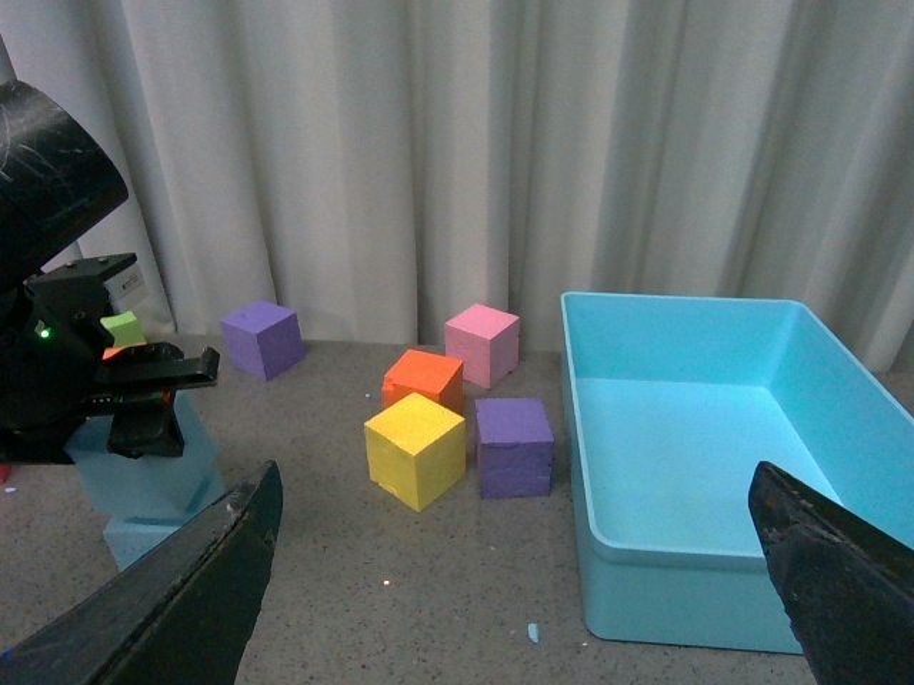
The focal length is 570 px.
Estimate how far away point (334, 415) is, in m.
0.58
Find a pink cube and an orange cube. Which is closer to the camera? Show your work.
Pink cube: pixel (483, 334), depth ≈ 59.7 cm
Orange cube: pixel (430, 374), depth ≈ 52.3 cm
Compare the depths: 52.3 < 59.7
Closer to the camera: orange cube
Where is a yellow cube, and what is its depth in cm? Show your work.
Position in the image: (417, 438)
Edge pixels: (387, 408), (446, 489)
Size in pixels = sqrt((446 - 387)^2 + (489 - 408)^2) = 100 px
Physical size ≈ 8.4 cm
Depth = focal length * physical size / size in pixels = 570 * 8.4 / 100 = 47.9 cm
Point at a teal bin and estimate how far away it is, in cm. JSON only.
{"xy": [690, 388], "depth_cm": 61.4}
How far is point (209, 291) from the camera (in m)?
0.68
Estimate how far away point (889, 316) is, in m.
0.64
